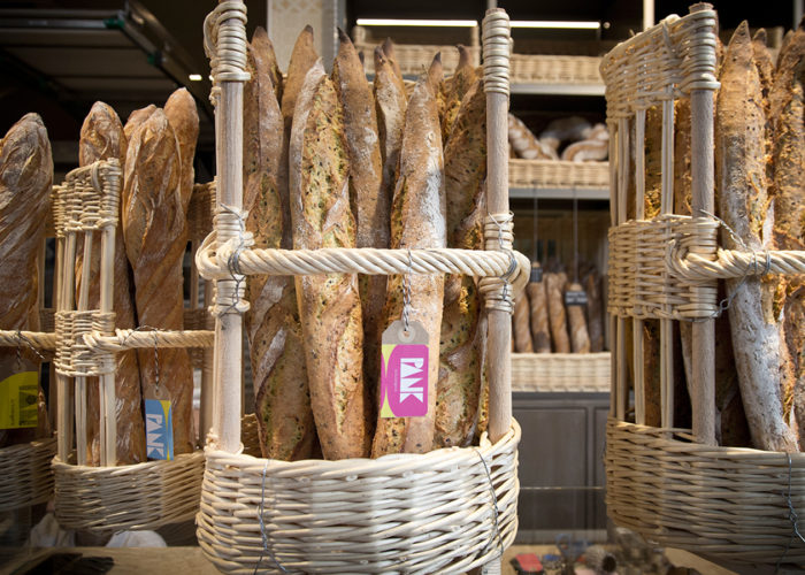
The camera sees the crusty bread loaf located at 274,292 at a depth of 0.91 m.
The price label card located at 404,372 is approximately 0.05 m in width.
A ruler laid along the tall baguette basket located at 97,359 would read about 0.51 m.
The length of the blue price tag located at 159,429 is about 0.08 m.
In camera coordinates, the price label card located at 404,372 has a depth of 0.80 m.
In the real scene, the crusty bread loaf located at 274,292 and the tall baguette basket located at 97,359 are separated by 0.32 m, point to point.
